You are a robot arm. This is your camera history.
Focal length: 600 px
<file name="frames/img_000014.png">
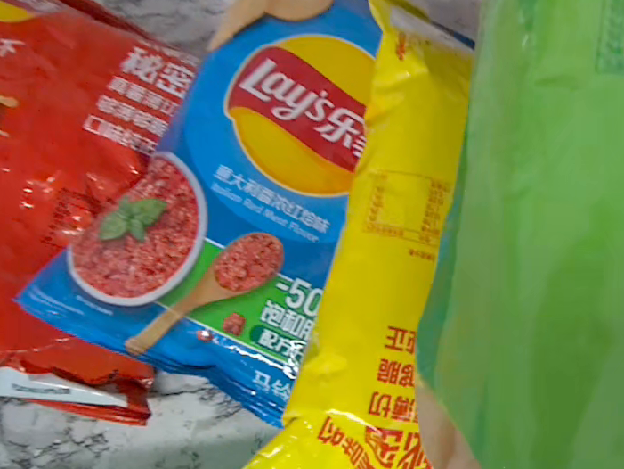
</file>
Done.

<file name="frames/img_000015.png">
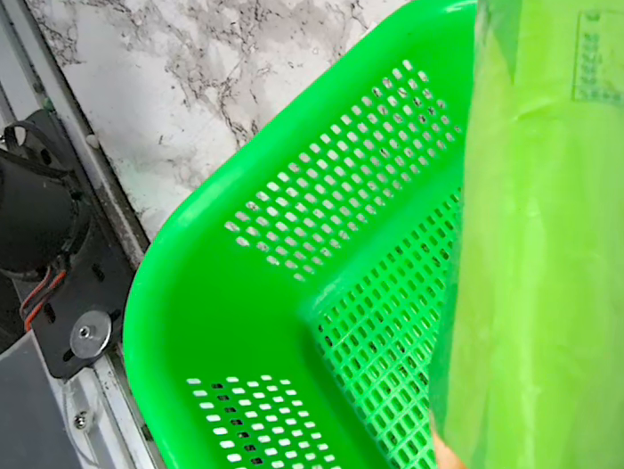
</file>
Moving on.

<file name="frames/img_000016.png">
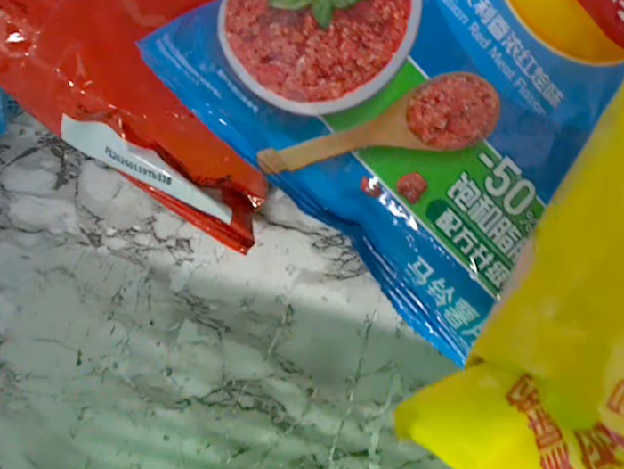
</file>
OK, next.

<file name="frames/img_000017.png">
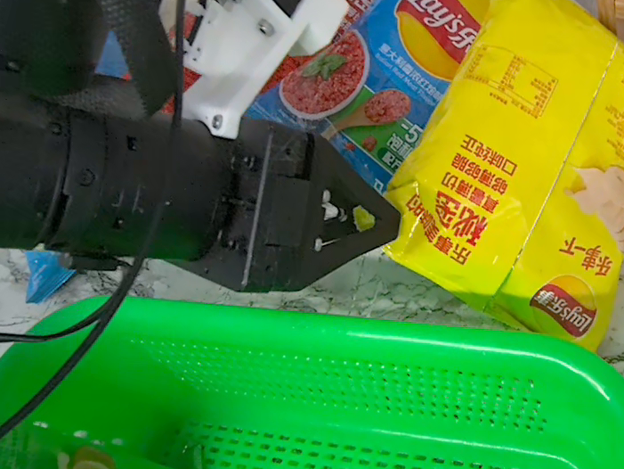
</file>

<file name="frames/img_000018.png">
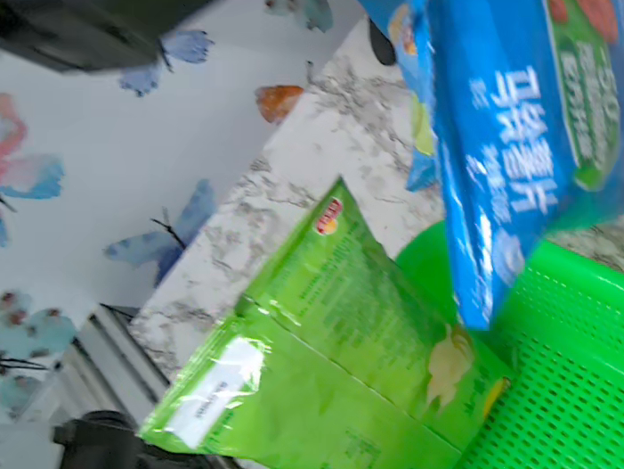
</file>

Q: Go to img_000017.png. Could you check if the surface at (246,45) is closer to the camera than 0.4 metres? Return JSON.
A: {"answer": true}
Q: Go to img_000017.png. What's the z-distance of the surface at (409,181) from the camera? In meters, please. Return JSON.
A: {"answer_m": 0.323}
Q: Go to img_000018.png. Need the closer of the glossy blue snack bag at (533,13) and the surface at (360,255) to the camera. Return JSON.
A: {"answer": "glossy blue snack bag at (533,13)"}
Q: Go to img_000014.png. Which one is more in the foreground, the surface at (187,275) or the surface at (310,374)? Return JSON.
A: {"answer": "surface at (310,374)"}
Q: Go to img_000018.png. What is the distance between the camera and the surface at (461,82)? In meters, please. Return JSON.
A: {"answer_m": 0.149}
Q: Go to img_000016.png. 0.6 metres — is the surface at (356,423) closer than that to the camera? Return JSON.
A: {"answer": true}
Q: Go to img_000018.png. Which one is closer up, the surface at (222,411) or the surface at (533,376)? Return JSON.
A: {"answer": "surface at (222,411)"}
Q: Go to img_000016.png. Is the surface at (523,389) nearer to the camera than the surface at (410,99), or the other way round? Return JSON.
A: {"answer": "surface at (523,389)"}
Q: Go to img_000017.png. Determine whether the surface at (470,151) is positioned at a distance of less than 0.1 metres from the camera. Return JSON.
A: {"answer": false}
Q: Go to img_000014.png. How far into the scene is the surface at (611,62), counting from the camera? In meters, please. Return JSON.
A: {"answer_m": 0.094}
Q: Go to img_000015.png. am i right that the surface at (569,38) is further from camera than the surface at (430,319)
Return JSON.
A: {"answer": false}
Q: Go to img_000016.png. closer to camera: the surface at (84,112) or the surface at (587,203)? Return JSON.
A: {"answer": "surface at (587,203)"}
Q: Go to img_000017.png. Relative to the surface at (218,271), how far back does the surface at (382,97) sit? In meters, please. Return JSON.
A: {"answer_m": 0.131}
